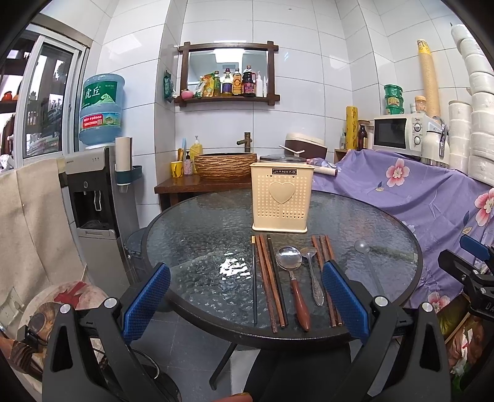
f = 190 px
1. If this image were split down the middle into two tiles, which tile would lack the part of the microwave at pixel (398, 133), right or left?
left
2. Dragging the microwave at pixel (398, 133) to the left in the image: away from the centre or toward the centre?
toward the centre
